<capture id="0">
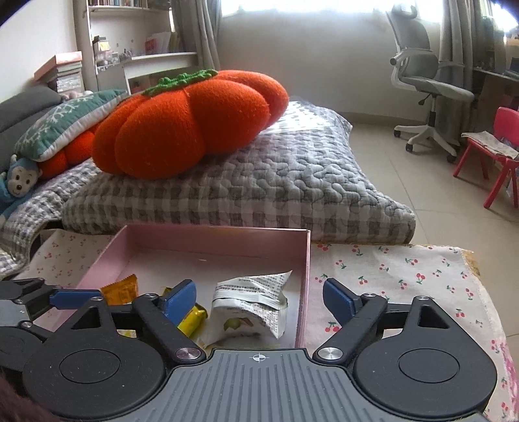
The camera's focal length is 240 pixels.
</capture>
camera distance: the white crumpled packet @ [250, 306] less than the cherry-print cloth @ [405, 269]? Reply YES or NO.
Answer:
YES
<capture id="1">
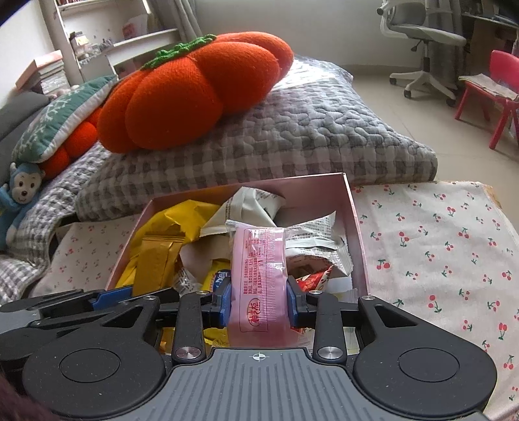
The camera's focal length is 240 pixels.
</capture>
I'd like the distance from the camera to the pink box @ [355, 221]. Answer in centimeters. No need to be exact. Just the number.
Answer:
20
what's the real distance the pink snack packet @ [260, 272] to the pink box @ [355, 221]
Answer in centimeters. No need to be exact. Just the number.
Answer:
11
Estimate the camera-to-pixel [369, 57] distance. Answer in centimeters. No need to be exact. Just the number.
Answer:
154
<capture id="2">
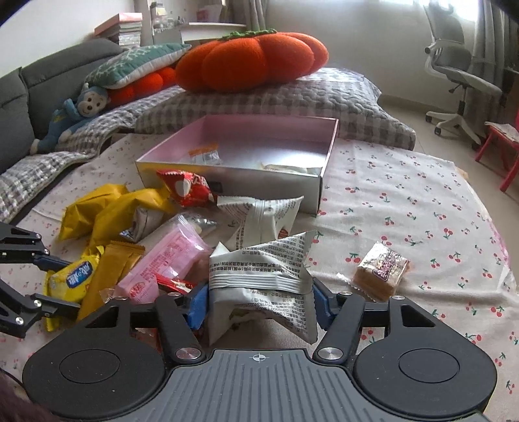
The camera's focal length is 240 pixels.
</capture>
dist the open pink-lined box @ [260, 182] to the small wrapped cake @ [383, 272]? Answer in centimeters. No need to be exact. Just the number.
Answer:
15
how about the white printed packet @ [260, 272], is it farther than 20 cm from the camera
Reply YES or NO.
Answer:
NO
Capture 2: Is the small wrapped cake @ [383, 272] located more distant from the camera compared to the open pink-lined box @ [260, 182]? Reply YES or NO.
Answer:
NO
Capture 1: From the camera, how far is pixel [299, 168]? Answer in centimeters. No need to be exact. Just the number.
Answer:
30
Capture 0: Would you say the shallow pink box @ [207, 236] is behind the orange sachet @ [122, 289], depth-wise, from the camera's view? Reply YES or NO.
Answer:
YES
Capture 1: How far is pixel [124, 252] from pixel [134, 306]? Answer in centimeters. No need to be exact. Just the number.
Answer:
20
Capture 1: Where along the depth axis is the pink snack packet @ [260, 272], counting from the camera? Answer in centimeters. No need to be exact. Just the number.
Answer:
13
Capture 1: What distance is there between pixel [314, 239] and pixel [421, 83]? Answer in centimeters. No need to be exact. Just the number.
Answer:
171
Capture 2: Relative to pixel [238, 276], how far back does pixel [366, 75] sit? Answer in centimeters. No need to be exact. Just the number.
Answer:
158
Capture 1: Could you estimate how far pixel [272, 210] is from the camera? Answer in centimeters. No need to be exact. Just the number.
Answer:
25
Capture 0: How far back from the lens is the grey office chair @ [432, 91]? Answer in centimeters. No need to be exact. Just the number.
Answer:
101
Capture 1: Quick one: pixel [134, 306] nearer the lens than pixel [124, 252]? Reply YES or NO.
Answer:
YES
